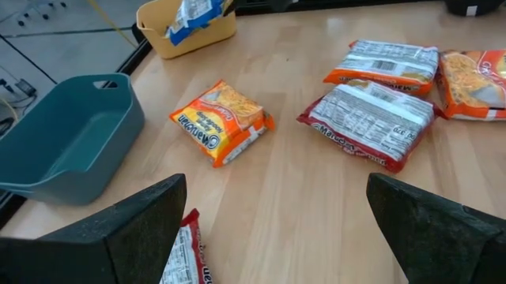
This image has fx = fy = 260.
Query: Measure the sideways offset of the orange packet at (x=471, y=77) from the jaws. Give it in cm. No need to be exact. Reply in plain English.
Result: I need to move sideways to line up with the orange packet at (x=471, y=77), and the move is 25 cm right.
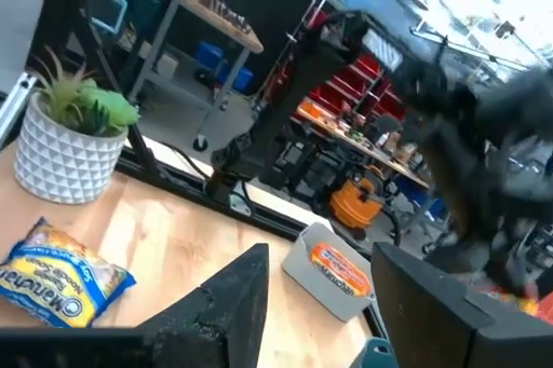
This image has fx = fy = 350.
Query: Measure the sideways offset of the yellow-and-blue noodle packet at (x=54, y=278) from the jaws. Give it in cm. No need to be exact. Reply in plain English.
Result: I need to move sideways to line up with the yellow-and-blue noodle packet at (x=54, y=278), and the move is 26 cm left.
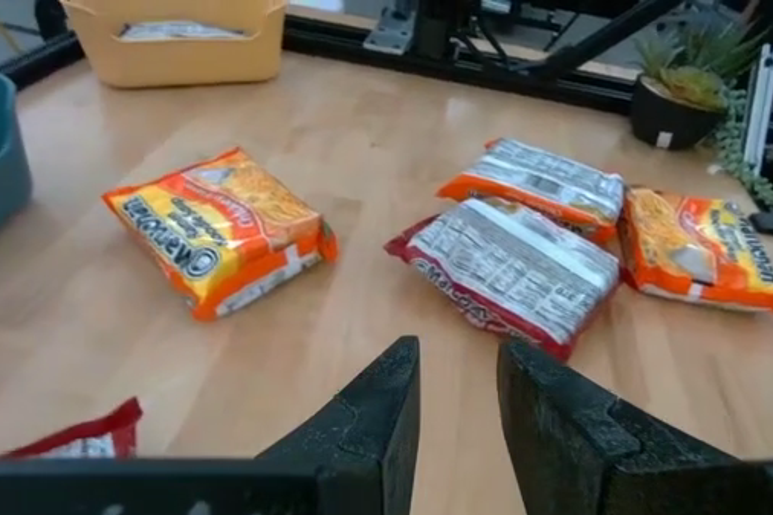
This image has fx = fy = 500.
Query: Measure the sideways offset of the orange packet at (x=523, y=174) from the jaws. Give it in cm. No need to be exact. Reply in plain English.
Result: I need to move sideways to line up with the orange packet at (x=523, y=174), and the move is 7 cm right.
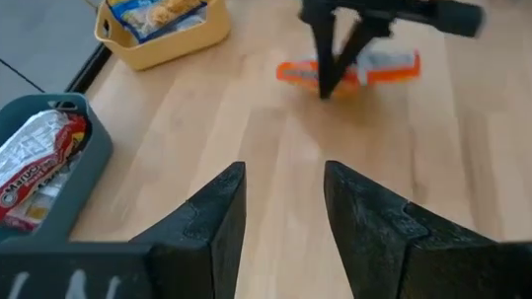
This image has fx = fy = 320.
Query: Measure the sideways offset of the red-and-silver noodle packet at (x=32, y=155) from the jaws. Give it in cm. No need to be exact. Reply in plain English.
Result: I need to move sideways to line up with the red-and-silver noodle packet at (x=32, y=155), and the move is 25 cm left.
